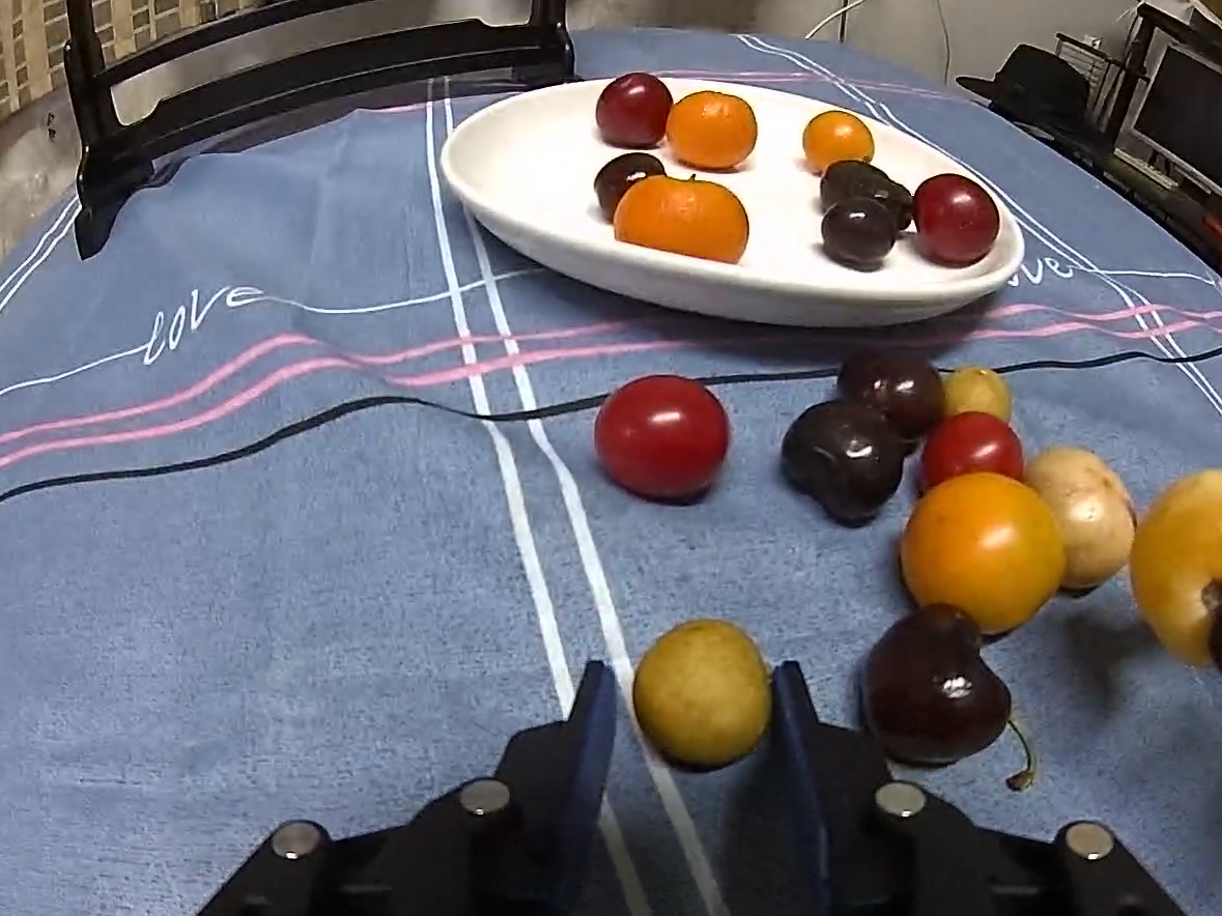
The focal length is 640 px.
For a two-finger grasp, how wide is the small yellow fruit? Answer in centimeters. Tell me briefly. For the small yellow fruit, the width is 2.5 centimetres.
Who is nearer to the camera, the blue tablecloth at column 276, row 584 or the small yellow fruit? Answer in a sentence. Comparing the blue tablecloth and the small yellow fruit, the smaller distance from the camera belongs to the small yellow fruit.
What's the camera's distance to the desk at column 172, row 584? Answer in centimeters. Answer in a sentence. By my estimate, the desk is 12.4 centimetres from the camera.
